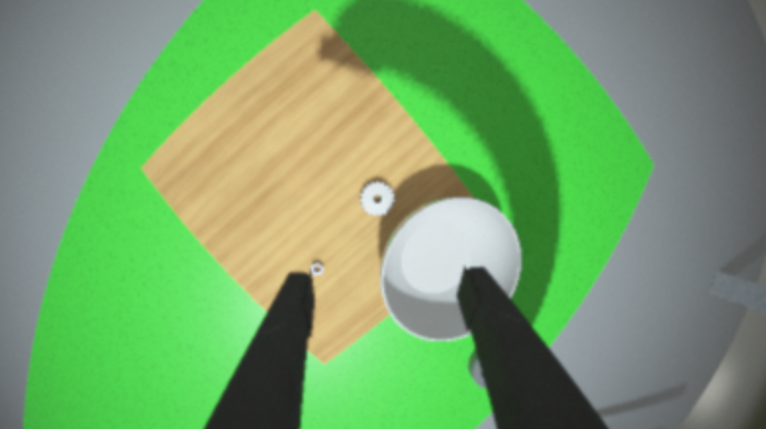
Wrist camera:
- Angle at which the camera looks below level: 76 degrees
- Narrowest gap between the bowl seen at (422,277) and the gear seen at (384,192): 2 centimeters
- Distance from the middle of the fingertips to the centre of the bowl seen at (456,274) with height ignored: 14 centimeters
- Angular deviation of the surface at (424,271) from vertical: 90 degrees
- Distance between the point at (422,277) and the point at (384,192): 11 centimeters
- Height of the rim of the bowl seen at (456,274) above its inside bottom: 6 centimeters
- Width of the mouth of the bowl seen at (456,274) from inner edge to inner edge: 15 centimeters
